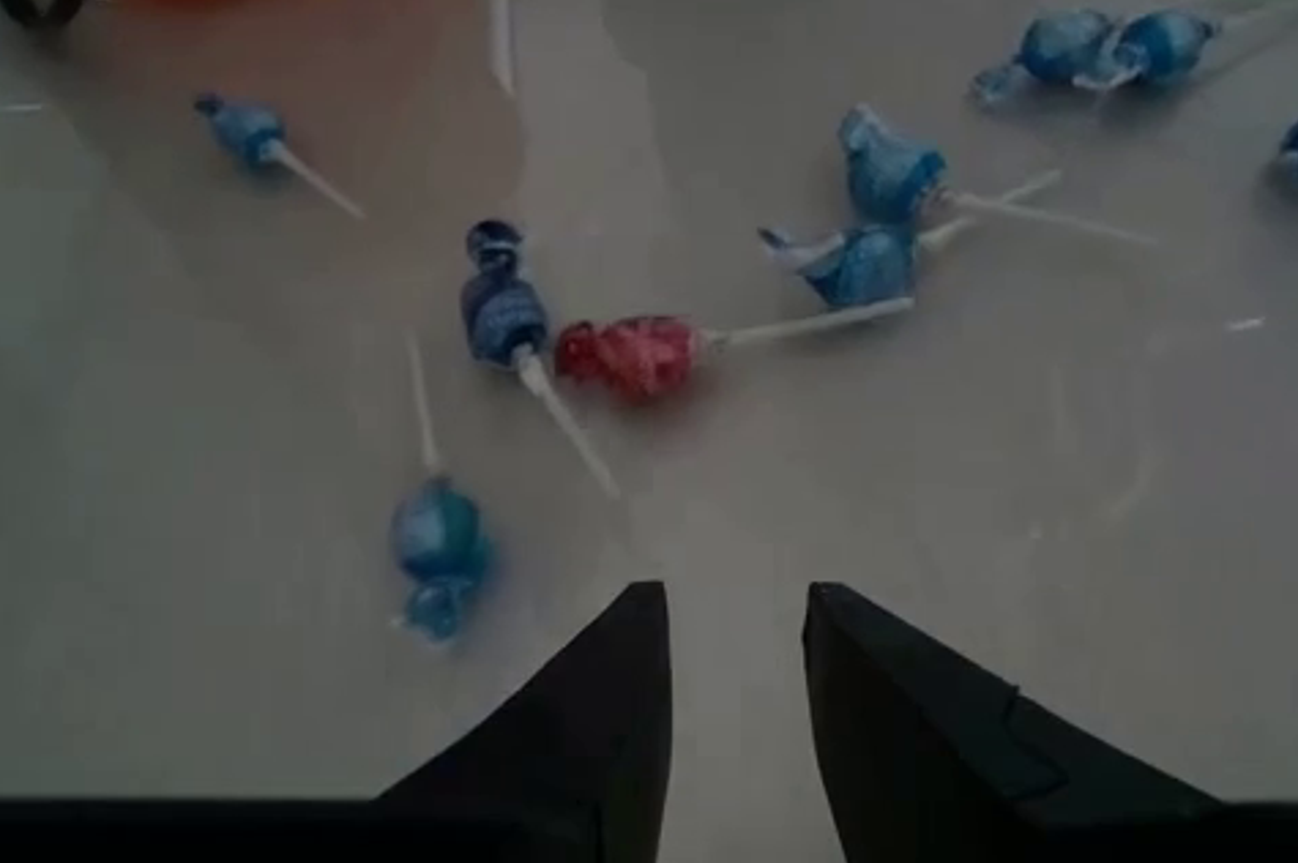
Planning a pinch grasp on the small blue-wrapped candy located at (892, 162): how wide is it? 2.0 cm
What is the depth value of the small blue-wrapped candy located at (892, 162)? 22.0 cm
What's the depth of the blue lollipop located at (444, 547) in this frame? 17.8 cm
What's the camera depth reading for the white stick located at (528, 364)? 20.8 cm
